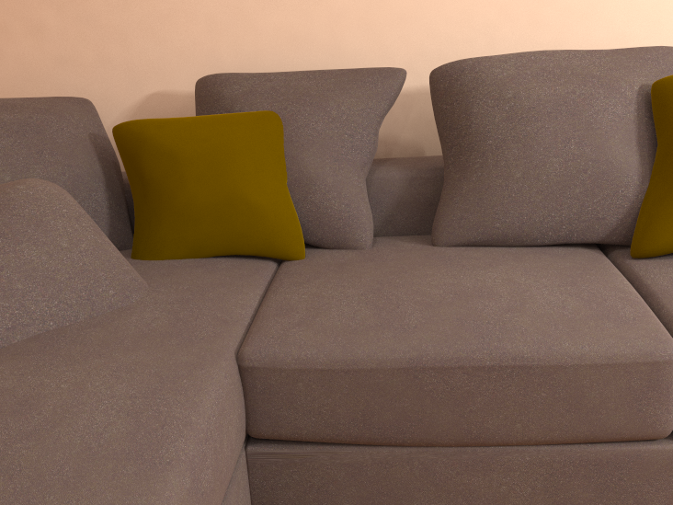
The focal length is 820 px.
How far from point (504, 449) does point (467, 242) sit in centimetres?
79

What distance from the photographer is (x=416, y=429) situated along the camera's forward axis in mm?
1884

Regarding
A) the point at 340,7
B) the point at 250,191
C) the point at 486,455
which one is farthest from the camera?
the point at 340,7

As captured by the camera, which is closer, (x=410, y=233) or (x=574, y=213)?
(x=574, y=213)

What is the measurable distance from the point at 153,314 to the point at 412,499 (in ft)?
2.59

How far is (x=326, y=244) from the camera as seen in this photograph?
2.62m

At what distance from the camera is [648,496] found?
1898 mm

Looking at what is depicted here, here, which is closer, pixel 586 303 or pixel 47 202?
pixel 586 303

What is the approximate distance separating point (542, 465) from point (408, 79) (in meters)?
1.66

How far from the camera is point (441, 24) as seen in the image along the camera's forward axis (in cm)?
302

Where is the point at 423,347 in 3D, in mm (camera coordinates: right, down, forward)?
(196, 215, 1848)

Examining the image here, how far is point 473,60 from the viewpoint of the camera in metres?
2.60

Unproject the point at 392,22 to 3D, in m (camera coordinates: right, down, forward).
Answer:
(0.20, -0.84, 3.03)

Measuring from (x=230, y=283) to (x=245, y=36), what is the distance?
1187 millimetres

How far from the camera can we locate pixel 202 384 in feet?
5.65

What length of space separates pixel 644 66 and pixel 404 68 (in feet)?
2.88

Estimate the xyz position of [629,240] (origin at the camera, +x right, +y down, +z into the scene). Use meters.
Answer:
(0.86, -0.03, 2.44)

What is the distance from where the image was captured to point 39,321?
196cm

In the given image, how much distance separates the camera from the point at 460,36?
119 inches

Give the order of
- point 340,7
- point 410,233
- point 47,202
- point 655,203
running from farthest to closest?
point 340,7
point 410,233
point 655,203
point 47,202

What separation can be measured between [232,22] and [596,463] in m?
2.05

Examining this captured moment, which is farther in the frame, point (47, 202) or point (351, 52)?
point (351, 52)

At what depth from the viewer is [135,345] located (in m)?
1.89
